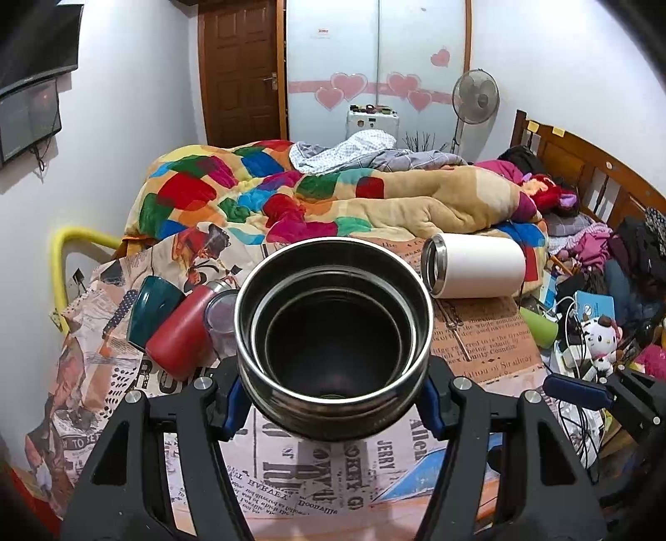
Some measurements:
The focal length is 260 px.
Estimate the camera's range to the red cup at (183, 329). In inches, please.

~9.3 in.

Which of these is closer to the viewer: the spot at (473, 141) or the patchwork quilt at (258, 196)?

The patchwork quilt at (258, 196).

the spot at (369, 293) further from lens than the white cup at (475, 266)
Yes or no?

No.

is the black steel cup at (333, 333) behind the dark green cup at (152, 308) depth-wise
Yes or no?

No.

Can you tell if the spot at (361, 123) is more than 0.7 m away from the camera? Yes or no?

Yes.

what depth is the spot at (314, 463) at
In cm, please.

~18.6 cm.

